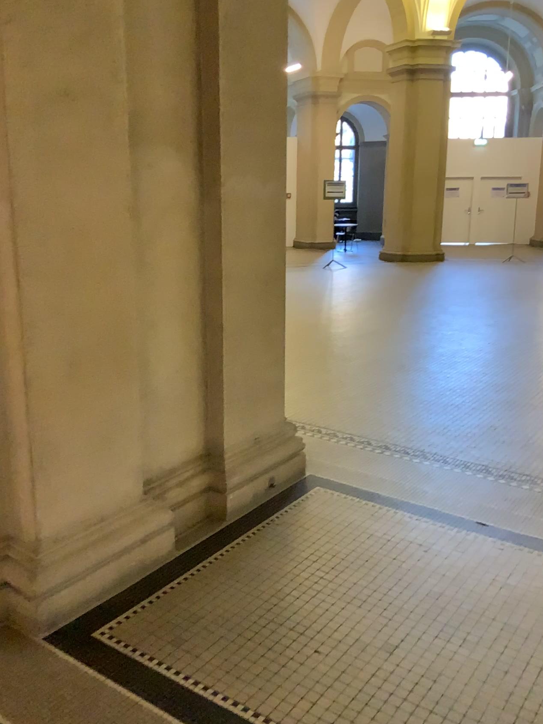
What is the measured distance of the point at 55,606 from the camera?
2553 millimetres

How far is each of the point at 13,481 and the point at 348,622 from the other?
1.34 metres

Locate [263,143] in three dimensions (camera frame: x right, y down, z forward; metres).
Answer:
(-0.04, -1.08, 3.33)

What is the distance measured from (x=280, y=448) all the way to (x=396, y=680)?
1.61 meters

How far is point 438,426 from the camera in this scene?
4.63 metres

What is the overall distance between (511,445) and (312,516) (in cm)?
160

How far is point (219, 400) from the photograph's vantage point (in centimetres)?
332

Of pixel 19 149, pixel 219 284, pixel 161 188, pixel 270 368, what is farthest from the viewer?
pixel 270 368

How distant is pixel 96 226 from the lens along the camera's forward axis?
2558 millimetres

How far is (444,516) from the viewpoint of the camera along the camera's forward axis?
3390mm

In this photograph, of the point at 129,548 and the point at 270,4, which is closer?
the point at 129,548

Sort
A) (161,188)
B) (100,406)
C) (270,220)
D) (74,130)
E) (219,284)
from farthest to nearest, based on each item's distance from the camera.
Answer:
(270,220) > (219,284) > (161,188) > (100,406) > (74,130)

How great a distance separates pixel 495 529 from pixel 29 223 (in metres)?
2.45

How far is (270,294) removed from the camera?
3.56 meters

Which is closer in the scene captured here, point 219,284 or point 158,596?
point 158,596

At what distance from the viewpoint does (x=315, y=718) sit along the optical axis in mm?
2105

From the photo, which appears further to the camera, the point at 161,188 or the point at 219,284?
the point at 219,284

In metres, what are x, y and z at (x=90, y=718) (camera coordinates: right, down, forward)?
(-0.55, 1.08, 2.10)

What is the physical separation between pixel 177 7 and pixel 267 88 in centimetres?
61

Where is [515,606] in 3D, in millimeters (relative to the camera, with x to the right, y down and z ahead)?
(930, 932, 2650)

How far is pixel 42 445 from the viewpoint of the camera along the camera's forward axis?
8.19 feet

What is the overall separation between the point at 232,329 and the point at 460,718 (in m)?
1.89

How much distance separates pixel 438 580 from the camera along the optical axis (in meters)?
2.83
